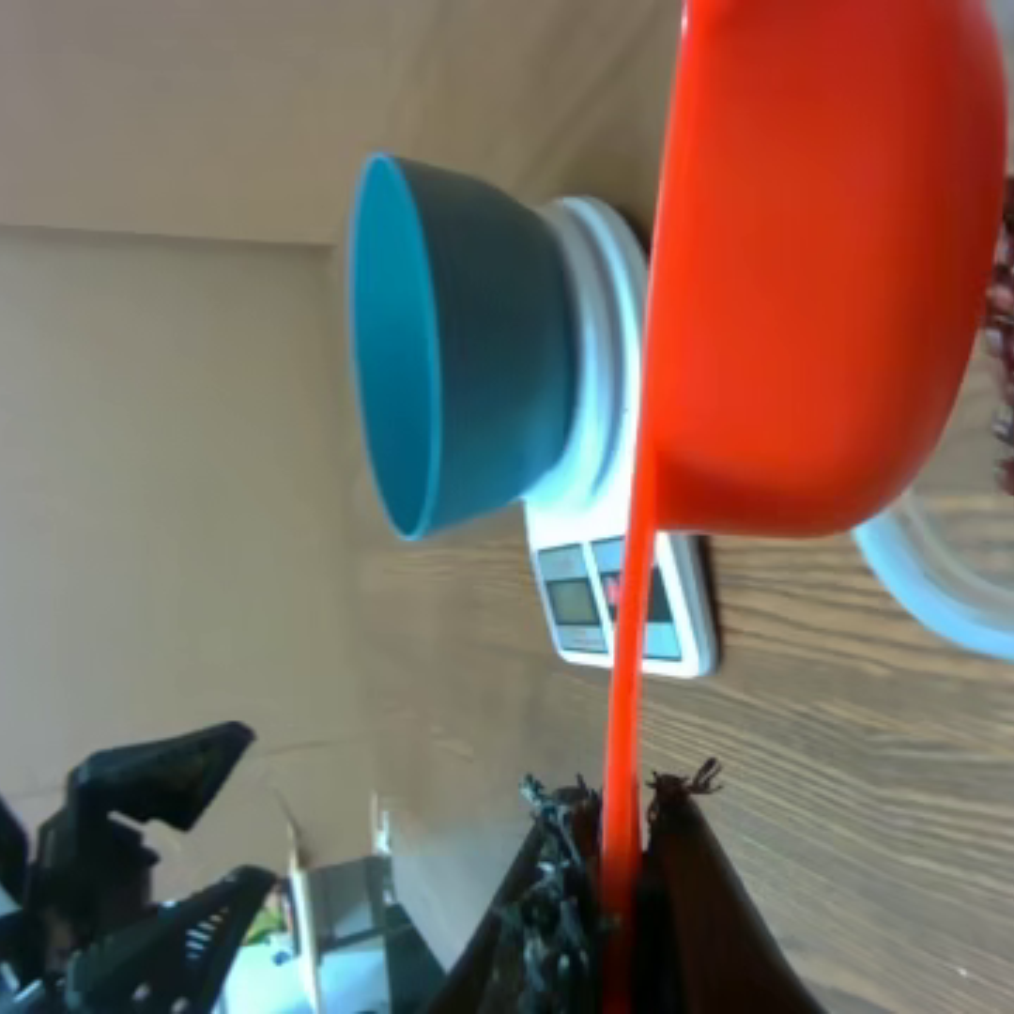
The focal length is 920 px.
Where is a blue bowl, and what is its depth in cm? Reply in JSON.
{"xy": [463, 339], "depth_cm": 33.4}
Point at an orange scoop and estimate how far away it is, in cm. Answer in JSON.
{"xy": [832, 173], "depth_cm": 9.0}
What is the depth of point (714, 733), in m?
0.39
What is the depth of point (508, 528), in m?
0.60
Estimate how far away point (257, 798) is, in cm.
110.2
